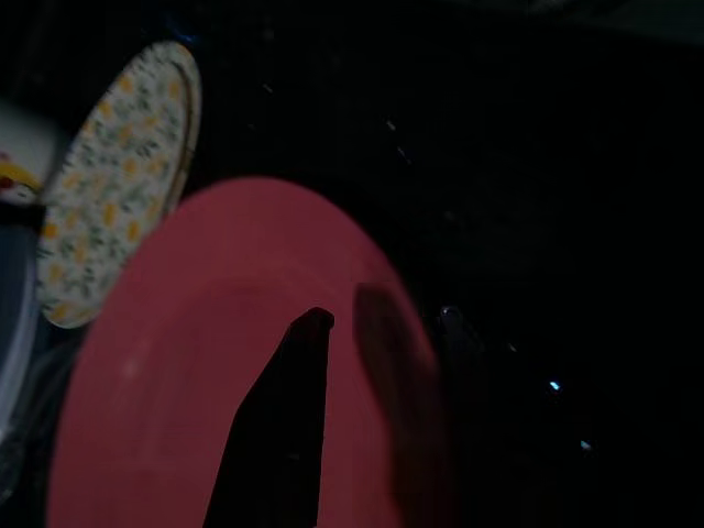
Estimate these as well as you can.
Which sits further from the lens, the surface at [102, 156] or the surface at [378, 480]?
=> the surface at [102, 156]
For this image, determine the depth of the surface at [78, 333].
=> 0.301 m
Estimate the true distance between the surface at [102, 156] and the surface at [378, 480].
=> 0.325 m
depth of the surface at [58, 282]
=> 0.323 m
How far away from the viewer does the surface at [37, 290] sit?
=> 0.350 m
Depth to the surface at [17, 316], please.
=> 0.343 m
